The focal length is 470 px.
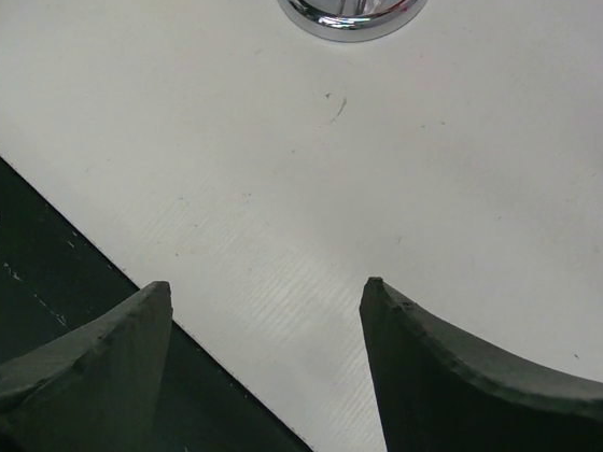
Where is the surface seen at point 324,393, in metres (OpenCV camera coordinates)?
(0.017, 0.130, 0.360)

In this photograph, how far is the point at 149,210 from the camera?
0.398 m

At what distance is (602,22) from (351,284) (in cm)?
32.0

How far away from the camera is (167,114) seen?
0.418 metres

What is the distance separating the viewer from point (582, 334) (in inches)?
14.35

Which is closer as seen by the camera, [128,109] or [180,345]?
[180,345]

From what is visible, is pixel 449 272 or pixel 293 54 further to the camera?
pixel 293 54

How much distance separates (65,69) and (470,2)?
384 millimetres

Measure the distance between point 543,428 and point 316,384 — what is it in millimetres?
325

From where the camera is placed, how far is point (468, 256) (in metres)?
0.380

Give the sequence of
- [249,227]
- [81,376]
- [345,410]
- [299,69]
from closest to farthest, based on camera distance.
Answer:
[81,376] < [345,410] < [249,227] < [299,69]

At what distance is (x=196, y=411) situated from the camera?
0.360 meters

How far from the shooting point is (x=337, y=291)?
0.378m

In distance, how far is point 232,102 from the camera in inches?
16.46

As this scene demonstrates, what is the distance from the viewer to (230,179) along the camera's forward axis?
402 mm

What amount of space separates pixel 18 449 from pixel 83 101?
43.0cm

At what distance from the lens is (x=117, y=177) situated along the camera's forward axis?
40.6 centimetres

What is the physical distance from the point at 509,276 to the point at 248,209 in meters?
0.217

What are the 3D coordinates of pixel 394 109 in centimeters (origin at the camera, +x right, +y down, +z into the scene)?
(8.0, -10.1, 41.1)

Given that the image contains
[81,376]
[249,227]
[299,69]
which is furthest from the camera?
[299,69]

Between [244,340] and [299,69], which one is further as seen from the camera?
[299,69]

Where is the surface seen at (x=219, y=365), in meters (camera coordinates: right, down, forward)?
(-0.067, 0.112, 0.368)

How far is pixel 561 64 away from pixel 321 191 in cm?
23.6
